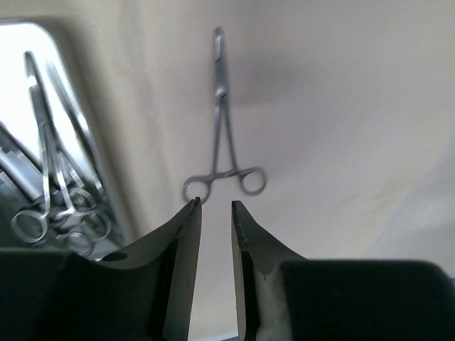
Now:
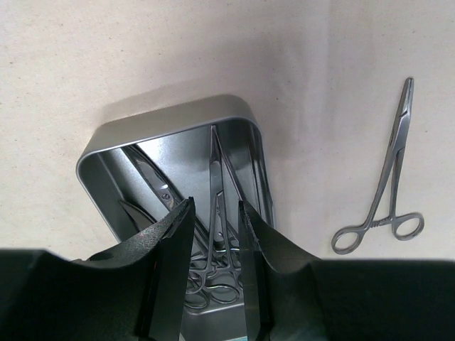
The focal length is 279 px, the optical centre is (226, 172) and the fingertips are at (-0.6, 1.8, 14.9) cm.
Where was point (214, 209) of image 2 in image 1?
[45, 143]
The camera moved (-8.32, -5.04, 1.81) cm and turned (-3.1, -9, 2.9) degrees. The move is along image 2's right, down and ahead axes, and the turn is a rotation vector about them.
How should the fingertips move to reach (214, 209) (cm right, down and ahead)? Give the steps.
Match in image 1: (45, 143)
Lens distortion: small
With the camera's turn undone = (45, 143) rotated by (3.1, 9, -2.9) degrees = (100, 138)
Parallax in x = 100 - 214 = -114 px
Pixels from centre = 100 - 226 = -126 px
Depth = (focal length * move right - pixels from centre * move ahead) / parallax = (279 * (-8.32) - (-126) * 1.81) / (-114) = (-2321.28 - (-228.06)) / (-114) = -2093.22 / (-114) = 18.4 cm
Right of the camera = (x - centre x) * depth / focal length = (214 - 226) * 18.4 / 279 = -0.8 cm
Down from the camera = (y - centre y) * depth / focal length = (209 - 172) * 18.4 / 279 = 2.4 cm
Offset = (right, down, depth) - fingertips = (-0.8, 2.4, 18.4) - (-0.6, 1.8, 14.9) = (-0.2, 0.6, 3.5) cm
Between the fingers? no
